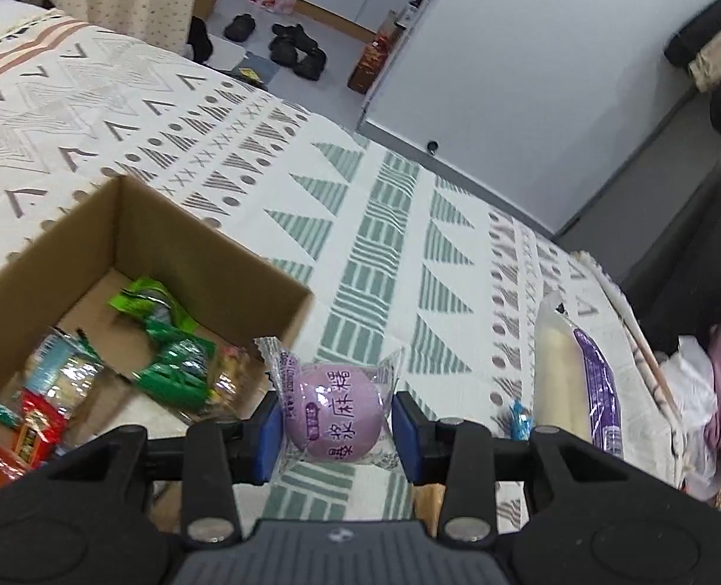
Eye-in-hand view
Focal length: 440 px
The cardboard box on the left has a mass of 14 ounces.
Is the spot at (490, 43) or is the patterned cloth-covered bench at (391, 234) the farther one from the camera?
spot at (490, 43)
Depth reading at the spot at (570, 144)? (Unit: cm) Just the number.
140.7
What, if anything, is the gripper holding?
A round purple item in a clear wrapper.
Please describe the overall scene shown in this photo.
A gripper with blue-lined jaws holds a wrapped purple item above a surface covered by a white cloth with green and grey geometric patterns. An open cardboard box containing small, colourfully wrapped items stands on the left, and a package with white and purple colouring lies on the right. Dark footwear is visible on the floor in the background.
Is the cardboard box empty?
No, it contains wrapped items.
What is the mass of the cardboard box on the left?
14 ounces.
